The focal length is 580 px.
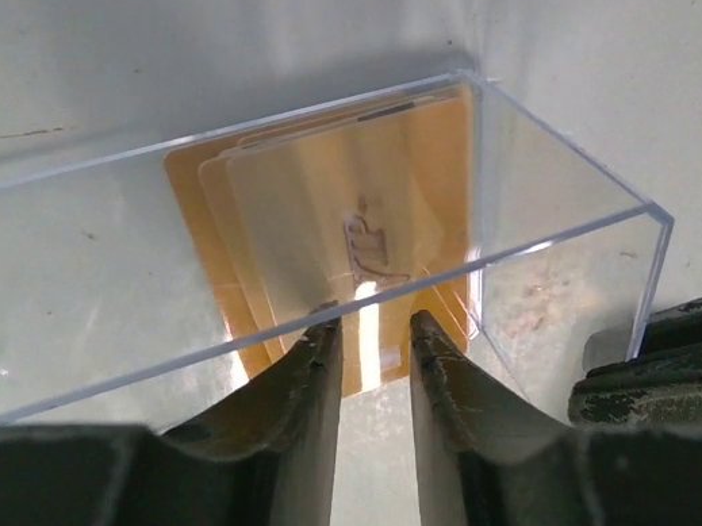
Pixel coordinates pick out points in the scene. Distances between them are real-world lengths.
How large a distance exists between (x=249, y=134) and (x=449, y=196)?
0.052 metres

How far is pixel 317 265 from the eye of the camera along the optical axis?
0.483ft

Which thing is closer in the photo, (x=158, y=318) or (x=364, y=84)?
(x=364, y=84)

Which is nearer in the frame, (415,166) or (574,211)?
(415,166)

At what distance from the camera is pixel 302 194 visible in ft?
0.442

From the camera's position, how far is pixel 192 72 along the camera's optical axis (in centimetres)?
11.5

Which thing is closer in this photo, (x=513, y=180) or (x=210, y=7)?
(x=210, y=7)

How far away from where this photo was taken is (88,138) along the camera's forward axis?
0.117m

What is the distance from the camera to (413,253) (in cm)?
15.3

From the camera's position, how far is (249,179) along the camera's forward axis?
0.427 feet

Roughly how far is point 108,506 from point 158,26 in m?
0.095

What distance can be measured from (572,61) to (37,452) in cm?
13.9

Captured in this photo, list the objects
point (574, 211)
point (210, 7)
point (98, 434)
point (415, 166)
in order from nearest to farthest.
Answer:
point (98, 434), point (210, 7), point (415, 166), point (574, 211)

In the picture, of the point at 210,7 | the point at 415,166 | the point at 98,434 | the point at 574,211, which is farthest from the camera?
the point at 574,211

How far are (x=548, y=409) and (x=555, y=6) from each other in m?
0.160

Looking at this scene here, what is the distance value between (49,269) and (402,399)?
11.8 centimetres

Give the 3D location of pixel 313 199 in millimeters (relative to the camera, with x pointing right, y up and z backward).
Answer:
(-9, 15, -136)

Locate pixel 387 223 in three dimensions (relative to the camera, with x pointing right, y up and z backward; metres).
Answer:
(0.009, 0.010, -0.145)

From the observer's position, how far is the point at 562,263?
0.596 feet

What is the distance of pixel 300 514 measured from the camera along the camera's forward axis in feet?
0.287

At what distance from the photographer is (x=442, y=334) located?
122 millimetres

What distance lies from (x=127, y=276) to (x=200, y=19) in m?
0.062

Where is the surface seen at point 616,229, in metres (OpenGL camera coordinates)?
(0.083, 0.011, -0.178)
